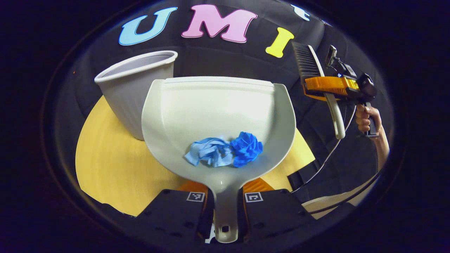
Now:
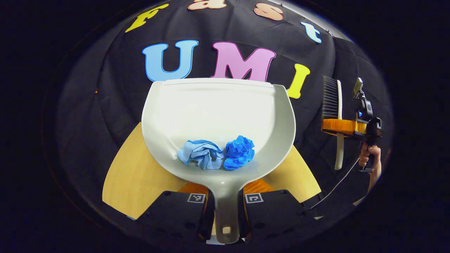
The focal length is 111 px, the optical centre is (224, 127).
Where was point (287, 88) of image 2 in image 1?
[268, 47]
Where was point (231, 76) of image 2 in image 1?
[206, 32]
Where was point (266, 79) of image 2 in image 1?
[245, 35]
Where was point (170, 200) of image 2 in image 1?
on the gripper
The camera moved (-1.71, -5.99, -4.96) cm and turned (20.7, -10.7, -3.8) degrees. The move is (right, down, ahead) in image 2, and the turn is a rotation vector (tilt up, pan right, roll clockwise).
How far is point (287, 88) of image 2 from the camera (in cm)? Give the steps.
Same point in image 1: (268, 47)
Lens distortion: too large to triangulate
Depth ≈ 73.4 cm
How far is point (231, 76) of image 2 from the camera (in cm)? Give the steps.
Same point in image 1: (206, 32)
Lens distortion: too large to triangulate
Depth ≈ 67.3 cm
